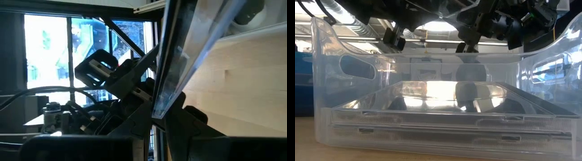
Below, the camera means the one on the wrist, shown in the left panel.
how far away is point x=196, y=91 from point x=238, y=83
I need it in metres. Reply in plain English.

Between point x=238, y=83 and point x=196, y=91, the distance is 0.133 metres.

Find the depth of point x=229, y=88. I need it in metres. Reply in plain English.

The distance between the lens and point x=229, y=88 is 0.294 metres.

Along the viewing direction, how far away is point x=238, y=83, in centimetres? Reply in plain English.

Point x=238, y=83 lies at roughly 27.3 centimetres from the camera.

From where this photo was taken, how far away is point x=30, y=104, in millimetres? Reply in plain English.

Looking through the camera, point x=30, y=104 is about 2541 millimetres away.

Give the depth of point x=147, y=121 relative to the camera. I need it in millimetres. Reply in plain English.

Point x=147, y=121 appears at a camera distance of 72 millimetres.

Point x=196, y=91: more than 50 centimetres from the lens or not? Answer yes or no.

No

